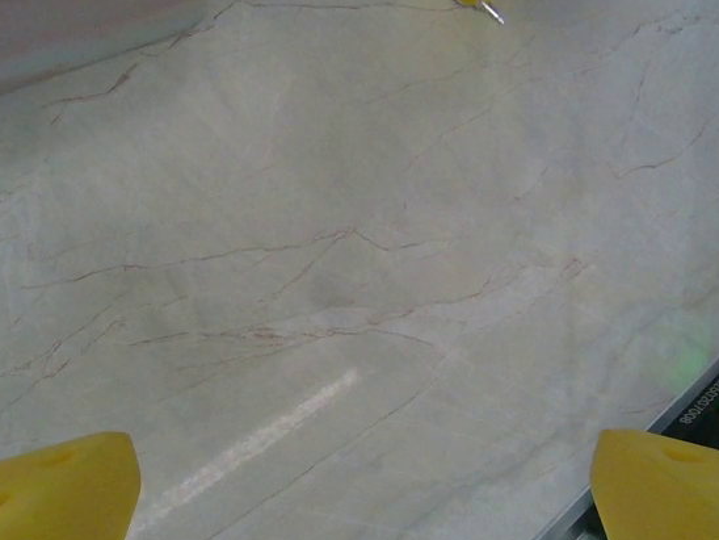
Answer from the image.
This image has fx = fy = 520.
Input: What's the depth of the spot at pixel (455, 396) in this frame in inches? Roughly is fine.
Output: 8 in
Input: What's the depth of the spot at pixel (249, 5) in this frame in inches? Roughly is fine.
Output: 7 in
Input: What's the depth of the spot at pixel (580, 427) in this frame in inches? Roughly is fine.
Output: 10 in
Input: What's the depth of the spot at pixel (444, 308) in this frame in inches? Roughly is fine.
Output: 8 in
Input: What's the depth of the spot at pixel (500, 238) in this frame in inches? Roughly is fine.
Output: 9 in
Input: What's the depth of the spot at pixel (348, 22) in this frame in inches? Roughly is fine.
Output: 7 in
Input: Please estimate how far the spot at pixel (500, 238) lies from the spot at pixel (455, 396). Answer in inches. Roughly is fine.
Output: 3 in
